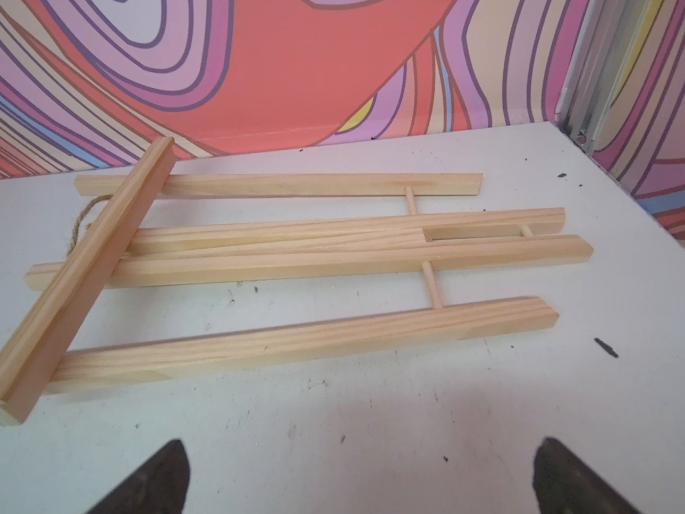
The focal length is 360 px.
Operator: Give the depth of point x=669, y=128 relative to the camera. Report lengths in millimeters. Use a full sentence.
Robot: Point x=669, y=128 sits 306 mm from the camera.
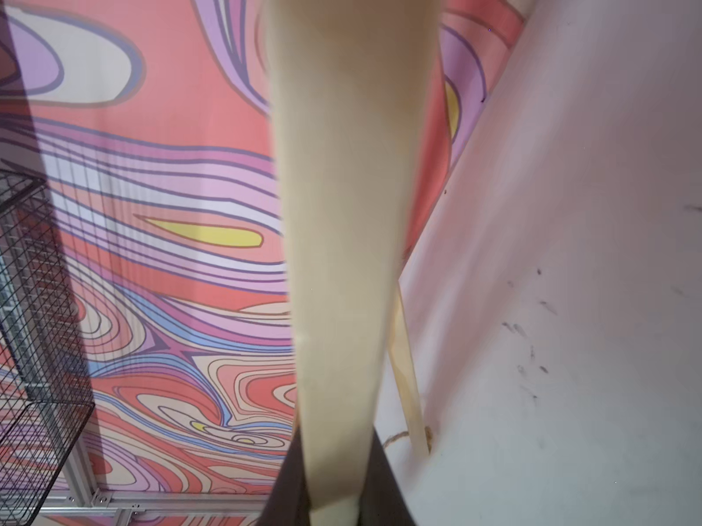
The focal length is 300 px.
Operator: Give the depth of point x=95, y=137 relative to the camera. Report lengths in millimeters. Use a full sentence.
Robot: Point x=95, y=137 sits 291 mm from the camera.
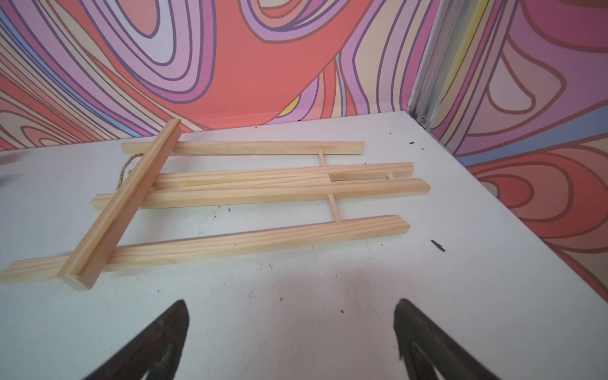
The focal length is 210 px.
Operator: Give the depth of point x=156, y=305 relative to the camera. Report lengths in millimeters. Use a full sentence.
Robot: Point x=156, y=305 sits 181 mm from the camera.
